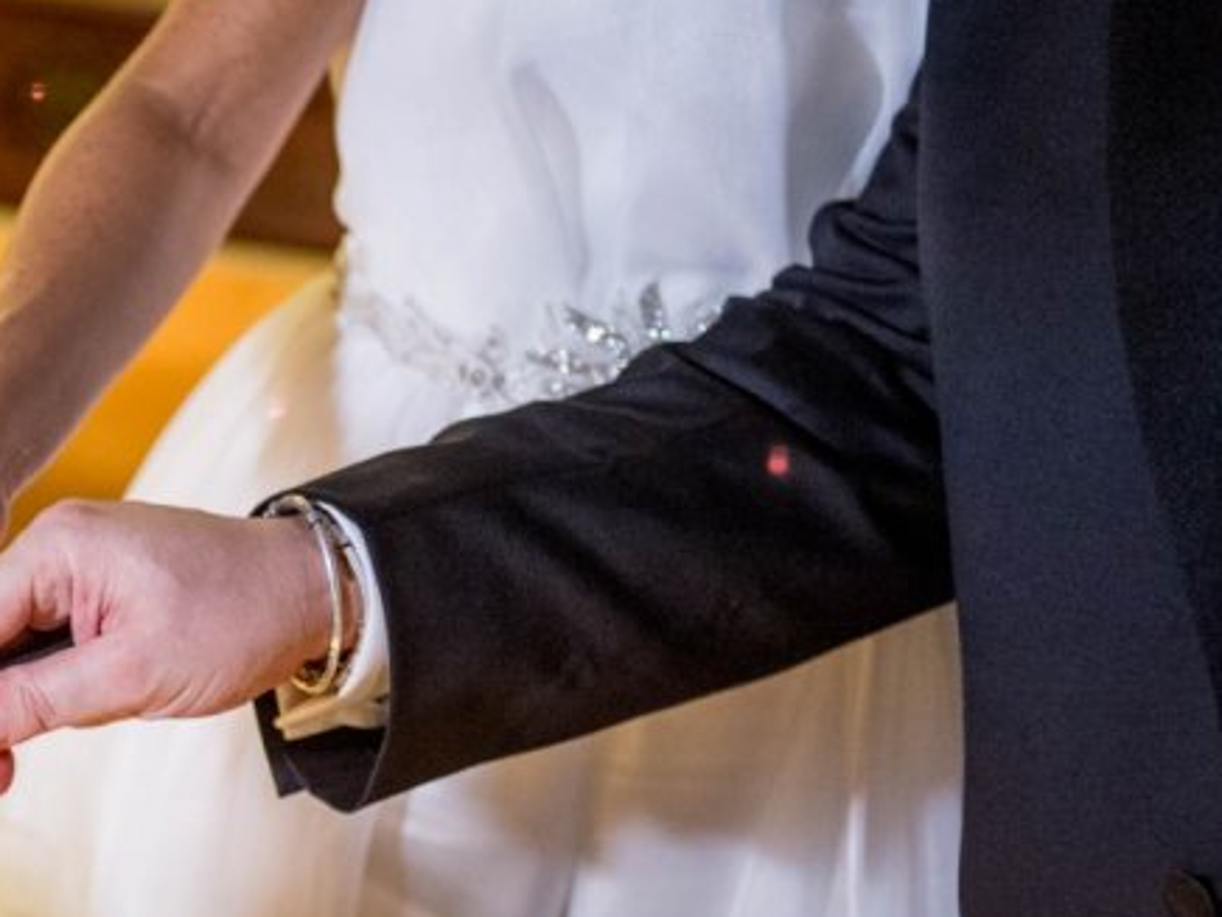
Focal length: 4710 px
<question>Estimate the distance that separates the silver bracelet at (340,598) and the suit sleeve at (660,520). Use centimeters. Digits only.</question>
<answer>12.9</answer>
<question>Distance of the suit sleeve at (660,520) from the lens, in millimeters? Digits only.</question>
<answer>1631</answer>
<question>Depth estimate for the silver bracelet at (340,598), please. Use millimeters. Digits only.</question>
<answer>1578</answer>
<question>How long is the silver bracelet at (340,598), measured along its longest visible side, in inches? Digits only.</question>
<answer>2.5</answer>
